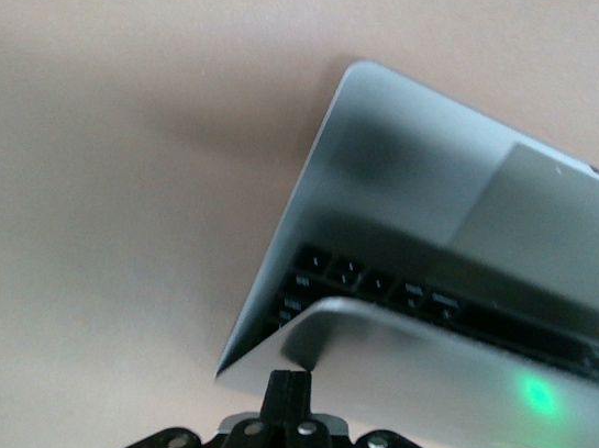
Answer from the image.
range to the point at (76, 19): 179mm.
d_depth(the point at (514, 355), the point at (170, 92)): 64mm.
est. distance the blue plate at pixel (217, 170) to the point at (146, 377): Can't see any blue plate.
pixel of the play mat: No play mat visible.
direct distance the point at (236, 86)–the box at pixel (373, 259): Not in view.
